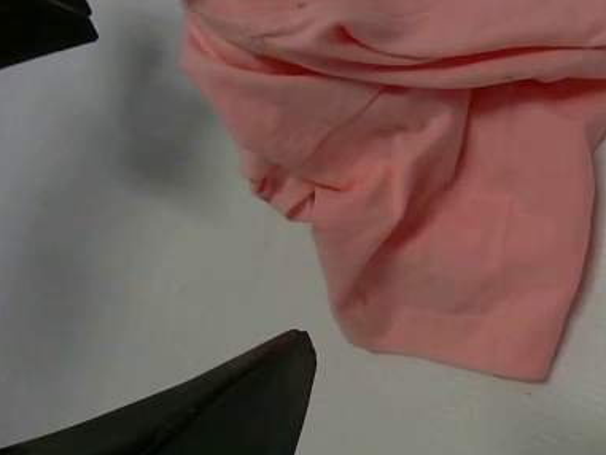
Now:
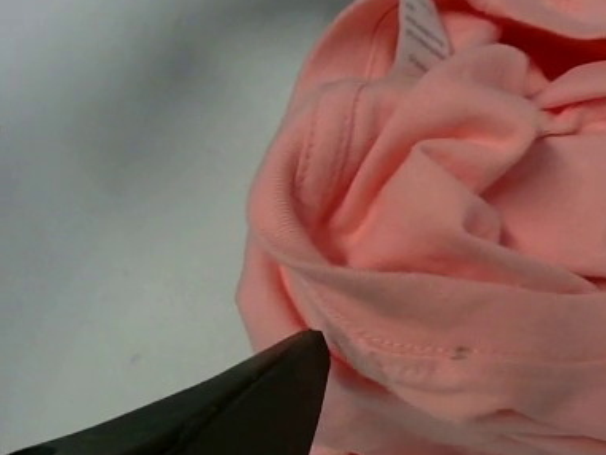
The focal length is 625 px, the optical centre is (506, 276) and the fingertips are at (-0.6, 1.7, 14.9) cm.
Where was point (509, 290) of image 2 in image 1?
out of view
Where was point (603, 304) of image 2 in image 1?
out of view
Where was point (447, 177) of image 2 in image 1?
out of view
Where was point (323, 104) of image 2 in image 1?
out of view
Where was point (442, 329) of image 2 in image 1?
out of view
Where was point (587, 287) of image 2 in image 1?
out of view
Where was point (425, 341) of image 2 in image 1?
[276, 6]
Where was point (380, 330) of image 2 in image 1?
[246, 8]
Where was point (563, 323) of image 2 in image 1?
out of view
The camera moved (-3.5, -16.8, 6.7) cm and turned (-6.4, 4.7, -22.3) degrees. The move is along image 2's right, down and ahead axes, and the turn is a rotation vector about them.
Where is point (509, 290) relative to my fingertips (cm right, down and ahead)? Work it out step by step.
Match in image 1: out of view, so can't triangulate
Depth by eye ≈ 15.1 cm
Right of the camera = (x - centre x) · depth / focal length = (509 - 506) · 15.1 / 625 = 0.1 cm
Down from the camera = (y - centre y) · depth / focal length = (290 - 276) · 15.1 / 625 = 0.3 cm
From the fingertips = (right, down, depth) - fingertips = (0.1, 0.3, 15.1) - (-0.6, 1.7, 14.9) = (0.7, -1.4, 0.2) cm
Would closing now pinch that exact spot? maybe
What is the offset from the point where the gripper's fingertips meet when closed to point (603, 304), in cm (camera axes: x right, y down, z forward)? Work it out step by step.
Match in image 1: out of view, so can't triangulate
Depth by eye ≈ 17.4 cm
Right of the camera = (x - centre x) · depth / focal length = (603 - 506) · 17.4 / 625 = 2.7 cm
Down from the camera = (y - centre y) · depth / focal length = (304 - 276) · 17.4 / 625 = 0.8 cm
From the fingertips = (right, down, depth) - fingertips = (2.7, 0.8, 17.4) - (-0.6, 1.7, 14.9) = (3.3, -0.9, 2.5) cm
Would closing now pinch that exact spot? no
